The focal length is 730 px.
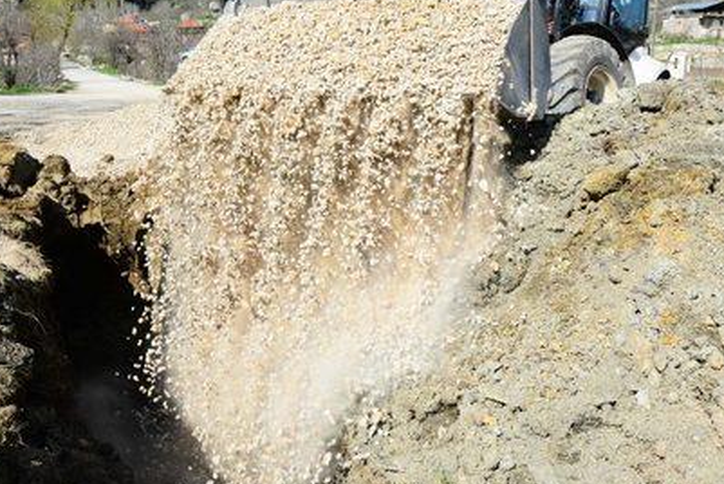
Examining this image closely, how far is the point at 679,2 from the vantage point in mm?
52135

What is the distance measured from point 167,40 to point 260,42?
22.8 m

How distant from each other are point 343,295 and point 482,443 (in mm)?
1399

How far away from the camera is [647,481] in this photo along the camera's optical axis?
338cm

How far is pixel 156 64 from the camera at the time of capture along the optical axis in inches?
960

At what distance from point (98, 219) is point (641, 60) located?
16.8ft

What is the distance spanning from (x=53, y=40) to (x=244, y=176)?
103 ft

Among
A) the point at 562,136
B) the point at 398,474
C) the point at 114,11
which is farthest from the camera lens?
the point at 114,11

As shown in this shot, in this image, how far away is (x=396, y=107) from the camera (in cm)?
442

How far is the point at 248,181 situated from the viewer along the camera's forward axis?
498cm

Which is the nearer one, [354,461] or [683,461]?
[683,461]

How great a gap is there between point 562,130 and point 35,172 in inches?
188

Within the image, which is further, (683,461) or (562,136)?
(562,136)

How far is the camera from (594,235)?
4.38m

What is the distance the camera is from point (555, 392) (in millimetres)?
3831

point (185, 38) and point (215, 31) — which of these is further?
point (185, 38)

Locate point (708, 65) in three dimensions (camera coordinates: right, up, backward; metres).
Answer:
(13.41, 6.83, -28.44)

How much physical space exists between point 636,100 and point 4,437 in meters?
4.28

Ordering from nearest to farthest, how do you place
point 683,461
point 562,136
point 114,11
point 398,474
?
point 683,461 < point 398,474 < point 562,136 < point 114,11

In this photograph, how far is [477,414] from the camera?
4.03m

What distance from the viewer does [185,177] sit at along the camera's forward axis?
17.3 ft

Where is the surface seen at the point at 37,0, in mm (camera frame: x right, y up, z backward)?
(-14721, 10917, -32572)

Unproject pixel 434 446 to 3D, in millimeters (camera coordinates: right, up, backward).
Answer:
(404, -1150, -4182)
